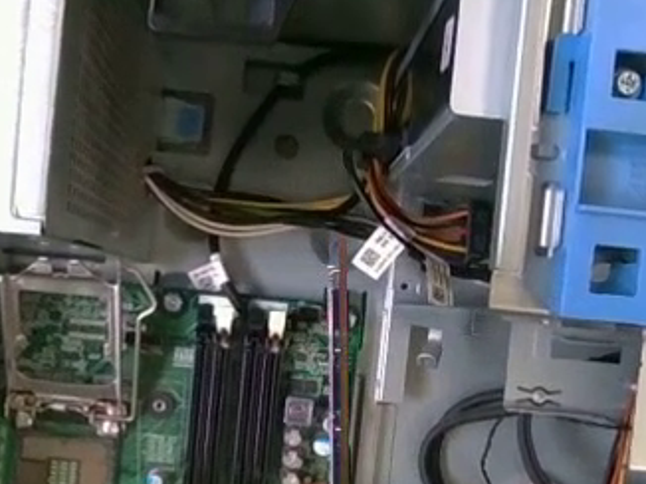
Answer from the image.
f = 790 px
At which pixel can you see a CPU socket, and how far away, in inches?
(70,469), 12.3 in
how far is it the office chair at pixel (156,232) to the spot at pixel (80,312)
I don't see the office chair anywhere in the frame.
Does the spot at pixel (121,108) fall at a range of less than 23 in from the camera?
yep
